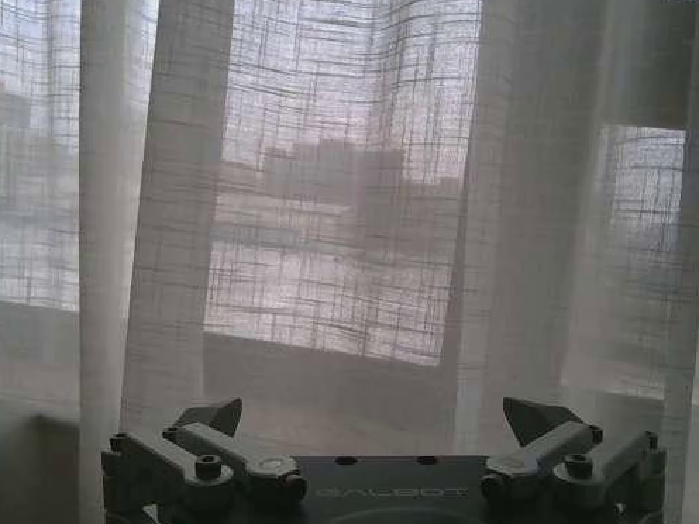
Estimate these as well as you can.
Question: please estimate depth for point (292, 0)
Answer in cm.
Answer: About 47.6 cm.

Question: How far does the camera sit from point (288, 396) (cm)?
Answer: About 48.5 cm.

Question: Find which of point (26, 373) and point (484, 202) lies farther from the camera.
Answer: Point (26, 373).

Question: Estimate how far from the lens point (586, 185) is. Answer in cm.
Answer: About 48.2 cm.

Question: What's the depth to point (216, 109) (cm)?
Answer: About 46.0 cm.

